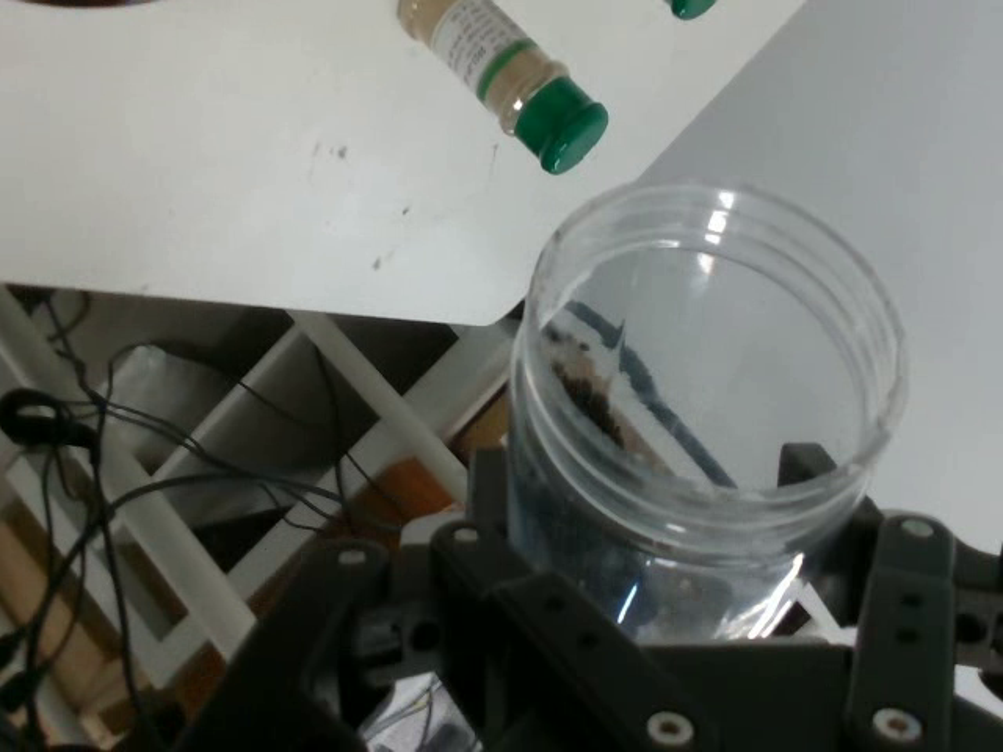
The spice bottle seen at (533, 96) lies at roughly 15.5 in from the camera.
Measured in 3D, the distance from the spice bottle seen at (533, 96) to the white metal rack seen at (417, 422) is 33.3 in.
